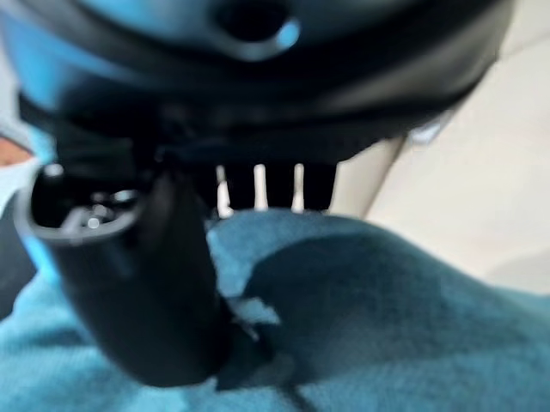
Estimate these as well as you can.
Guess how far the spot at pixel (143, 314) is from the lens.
Approximately 0.056 m.
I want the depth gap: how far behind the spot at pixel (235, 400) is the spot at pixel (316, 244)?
I'd say 0.024 m.
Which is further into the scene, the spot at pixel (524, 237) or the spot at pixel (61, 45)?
The spot at pixel (524, 237), I'd say.
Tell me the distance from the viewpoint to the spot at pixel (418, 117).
It's roughly 0.065 m from the lens.
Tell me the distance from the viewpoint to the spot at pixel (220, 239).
0.099 m from the camera.
